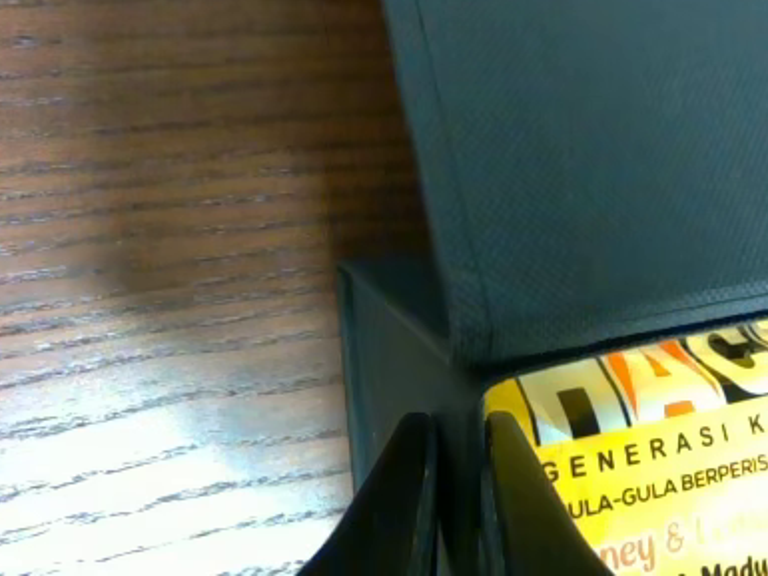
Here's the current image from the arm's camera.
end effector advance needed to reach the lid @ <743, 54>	2.6 centimeters
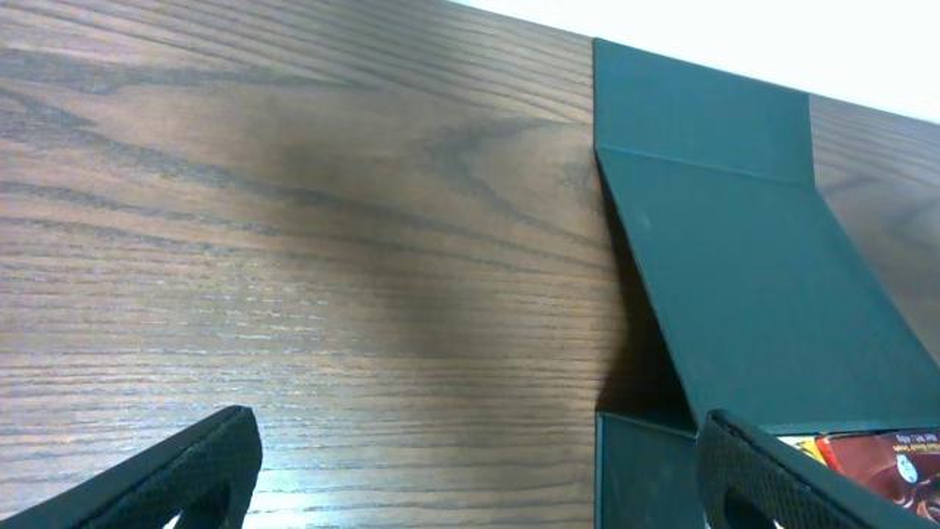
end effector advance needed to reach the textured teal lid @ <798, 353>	13.5 centimeters
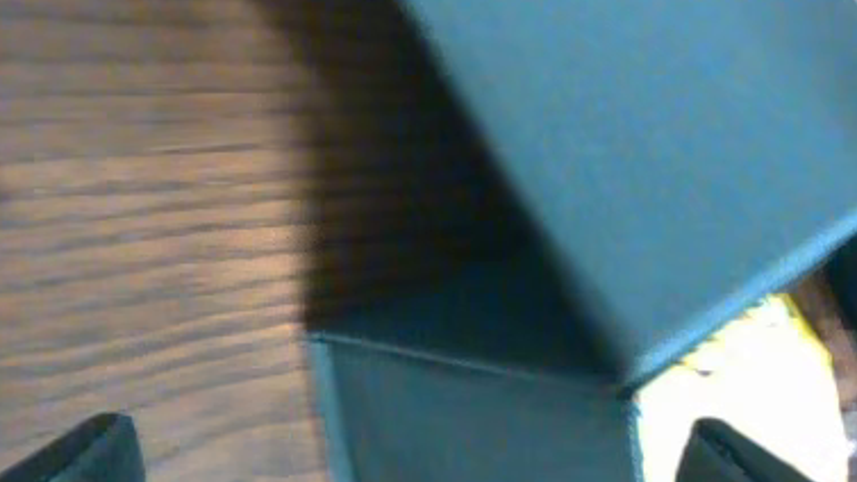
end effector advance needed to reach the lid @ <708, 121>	6.1 centimeters
